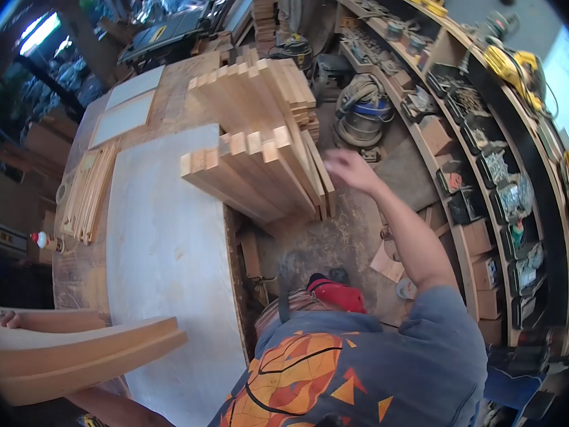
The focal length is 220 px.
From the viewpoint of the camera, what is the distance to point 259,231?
137.8 centimetres

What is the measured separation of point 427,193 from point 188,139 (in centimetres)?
127.0

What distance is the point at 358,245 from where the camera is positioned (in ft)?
4.713

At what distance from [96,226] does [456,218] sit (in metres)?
1.429

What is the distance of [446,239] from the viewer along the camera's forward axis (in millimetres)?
1075

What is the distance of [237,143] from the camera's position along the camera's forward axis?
480 mm

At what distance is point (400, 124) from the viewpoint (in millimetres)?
1407

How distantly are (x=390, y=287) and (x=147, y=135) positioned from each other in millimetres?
1681

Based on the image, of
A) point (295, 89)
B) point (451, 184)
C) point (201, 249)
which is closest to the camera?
point (201, 249)

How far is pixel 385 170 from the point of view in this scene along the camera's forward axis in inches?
57.46

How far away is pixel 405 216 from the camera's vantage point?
0.370 metres

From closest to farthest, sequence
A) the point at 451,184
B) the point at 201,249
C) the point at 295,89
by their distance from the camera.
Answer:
the point at 201,249
the point at 451,184
the point at 295,89

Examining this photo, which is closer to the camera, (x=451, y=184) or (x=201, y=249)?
(x=201, y=249)

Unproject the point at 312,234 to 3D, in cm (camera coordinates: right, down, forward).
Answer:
(19.3, 14.0, 148.3)

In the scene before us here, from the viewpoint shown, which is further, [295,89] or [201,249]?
[295,89]

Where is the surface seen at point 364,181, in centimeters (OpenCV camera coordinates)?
(17.0, -6.8, 44.1)

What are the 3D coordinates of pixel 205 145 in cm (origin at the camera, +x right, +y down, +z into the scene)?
(-26.8, -23.2, 69.0)

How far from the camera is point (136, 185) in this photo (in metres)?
0.659

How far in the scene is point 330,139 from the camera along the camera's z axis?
1621 millimetres

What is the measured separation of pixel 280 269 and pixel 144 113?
118.8 cm

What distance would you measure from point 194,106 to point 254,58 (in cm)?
64.5

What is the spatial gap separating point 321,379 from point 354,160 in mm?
426
